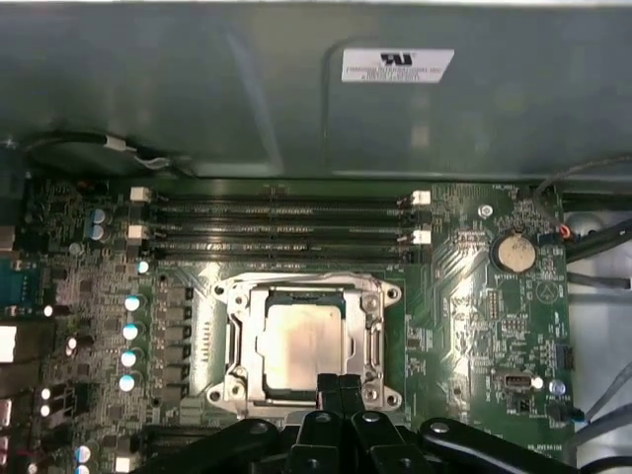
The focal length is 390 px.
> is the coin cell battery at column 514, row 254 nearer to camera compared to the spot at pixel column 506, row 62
No.
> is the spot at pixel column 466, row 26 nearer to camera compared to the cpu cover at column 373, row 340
Yes.
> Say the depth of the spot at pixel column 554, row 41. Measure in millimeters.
100 mm.
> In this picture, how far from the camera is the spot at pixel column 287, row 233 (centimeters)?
21.6 cm.
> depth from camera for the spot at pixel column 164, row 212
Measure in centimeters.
21.5 cm.
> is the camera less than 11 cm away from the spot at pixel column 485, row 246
No.
